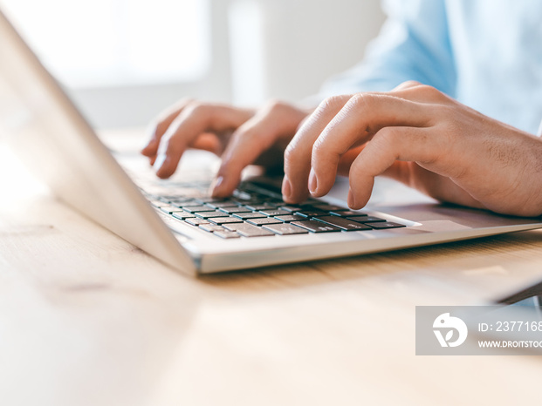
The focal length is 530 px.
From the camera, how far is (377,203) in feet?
1.63

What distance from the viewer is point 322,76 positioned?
2.32 m

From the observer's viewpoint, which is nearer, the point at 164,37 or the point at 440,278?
the point at 440,278

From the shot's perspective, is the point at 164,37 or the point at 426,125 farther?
the point at 164,37

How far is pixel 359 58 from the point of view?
239 centimetres

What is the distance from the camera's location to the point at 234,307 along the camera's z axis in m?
0.27

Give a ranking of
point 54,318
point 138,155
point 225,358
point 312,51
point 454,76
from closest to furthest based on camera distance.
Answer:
1. point 225,358
2. point 54,318
3. point 138,155
4. point 454,76
5. point 312,51

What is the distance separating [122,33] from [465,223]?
262 cm

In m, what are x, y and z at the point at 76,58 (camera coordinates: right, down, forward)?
(-0.96, -0.72, 2.63)

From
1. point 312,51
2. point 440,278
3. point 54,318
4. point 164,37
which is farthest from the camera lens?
point 164,37

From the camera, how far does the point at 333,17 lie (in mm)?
2321

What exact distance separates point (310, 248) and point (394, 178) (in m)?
0.26

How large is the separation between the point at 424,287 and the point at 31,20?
2675 mm

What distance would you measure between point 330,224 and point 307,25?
202 cm

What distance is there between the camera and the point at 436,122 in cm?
42

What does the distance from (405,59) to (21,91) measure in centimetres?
97

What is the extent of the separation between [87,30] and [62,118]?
2.56 m

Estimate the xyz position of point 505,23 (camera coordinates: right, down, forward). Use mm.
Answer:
(416, -318, 928)

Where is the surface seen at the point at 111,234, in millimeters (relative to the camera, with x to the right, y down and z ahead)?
(-126, 25, 416)

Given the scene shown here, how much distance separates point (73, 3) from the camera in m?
2.55

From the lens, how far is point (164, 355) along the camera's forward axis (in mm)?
219

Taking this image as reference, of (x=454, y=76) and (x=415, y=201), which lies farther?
(x=454, y=76)

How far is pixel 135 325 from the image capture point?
248 millimetres
